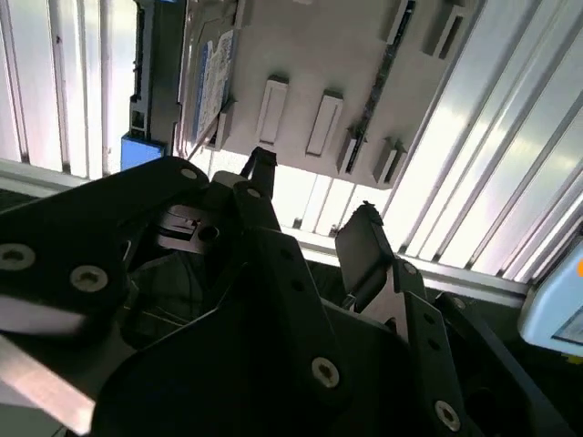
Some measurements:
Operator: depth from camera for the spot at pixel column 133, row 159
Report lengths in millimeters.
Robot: 174 mm
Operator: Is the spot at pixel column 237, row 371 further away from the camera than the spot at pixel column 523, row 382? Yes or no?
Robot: no
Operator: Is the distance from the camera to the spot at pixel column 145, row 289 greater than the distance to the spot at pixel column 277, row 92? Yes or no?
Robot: yes
